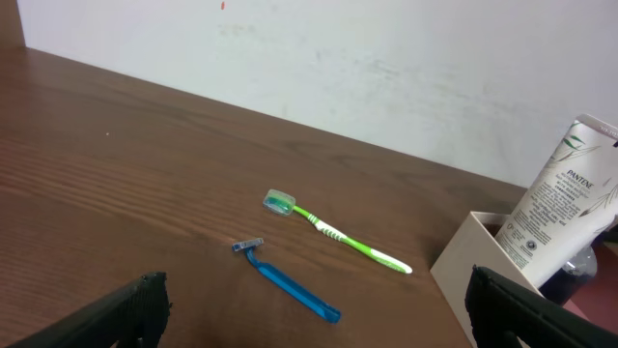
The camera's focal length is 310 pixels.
Relative to the gripper, is the toothbrush near (x=334, y=232) on the left?
[1] No
[2] Yes
1

Relative to the gripper, is the tube near (x=566, y=208) on the left?
[1] No
[2] Yes
1

How far is it, along the gripper's heading, from the fingertips to the toothbrush near (x=334, y=232)?
[1] 227 mm
[2] 877 mm
[3] 356 mm
[4] 559 mm
1

How far does the arm still need to advance before the fingertips are even with the tube near (x=566, y=208)?
[1] 83 mm
[2] 213 mm
[3] 133 mm
[4] 341 mm
3

